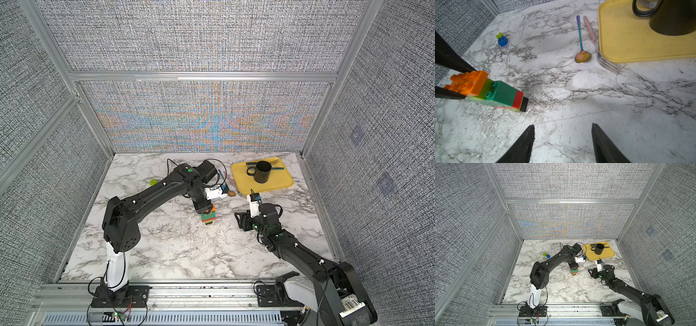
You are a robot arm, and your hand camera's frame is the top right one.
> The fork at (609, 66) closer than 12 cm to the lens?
No.
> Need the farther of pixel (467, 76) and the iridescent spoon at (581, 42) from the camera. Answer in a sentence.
I think the iridescent spoon at (581, 42).
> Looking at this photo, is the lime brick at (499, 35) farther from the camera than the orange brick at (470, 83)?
Yes.
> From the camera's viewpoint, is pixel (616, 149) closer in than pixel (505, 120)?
Yes.
